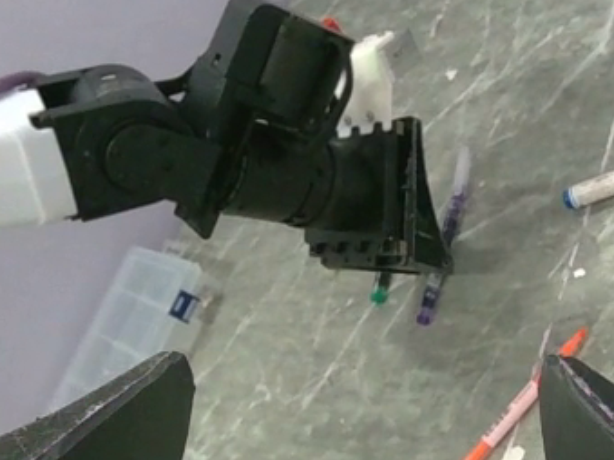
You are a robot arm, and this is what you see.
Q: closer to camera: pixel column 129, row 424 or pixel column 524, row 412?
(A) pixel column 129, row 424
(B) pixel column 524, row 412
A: (A) pixel column 129, row 424
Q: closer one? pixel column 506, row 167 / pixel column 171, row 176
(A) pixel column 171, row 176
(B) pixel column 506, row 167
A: (A) pixel column 171, row 176
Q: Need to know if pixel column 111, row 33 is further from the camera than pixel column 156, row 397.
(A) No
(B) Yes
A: (B) Yes
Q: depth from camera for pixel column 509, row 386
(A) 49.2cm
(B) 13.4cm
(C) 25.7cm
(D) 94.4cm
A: (A) 49.2cm
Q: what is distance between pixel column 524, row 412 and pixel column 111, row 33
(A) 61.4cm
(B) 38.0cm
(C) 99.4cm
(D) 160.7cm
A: (A) 61.4cm
